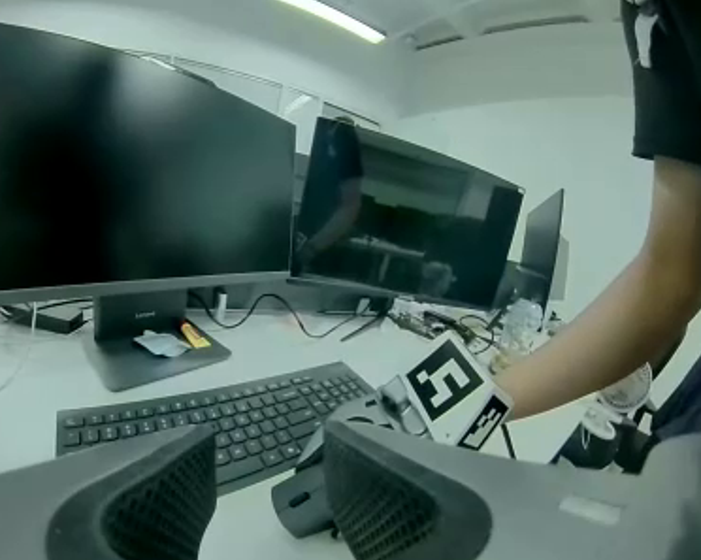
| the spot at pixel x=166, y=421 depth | 9 in |
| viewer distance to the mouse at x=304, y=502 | 8 in |
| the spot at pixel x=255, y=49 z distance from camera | 95 in |
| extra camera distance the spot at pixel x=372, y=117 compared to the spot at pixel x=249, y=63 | 40 in |
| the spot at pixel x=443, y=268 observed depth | 30 in |
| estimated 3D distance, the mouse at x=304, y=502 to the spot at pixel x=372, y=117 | 155 in |
